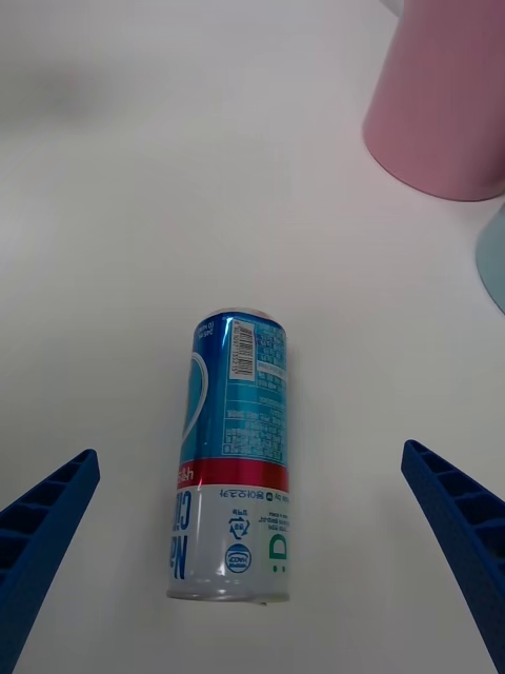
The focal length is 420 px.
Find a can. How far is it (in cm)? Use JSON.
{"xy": [230, 522], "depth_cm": 16.5}
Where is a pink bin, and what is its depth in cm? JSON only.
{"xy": [439, 103], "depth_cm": 30.2}
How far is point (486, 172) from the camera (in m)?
0.333
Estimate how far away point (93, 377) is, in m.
0.241
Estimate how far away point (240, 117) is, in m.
0.382
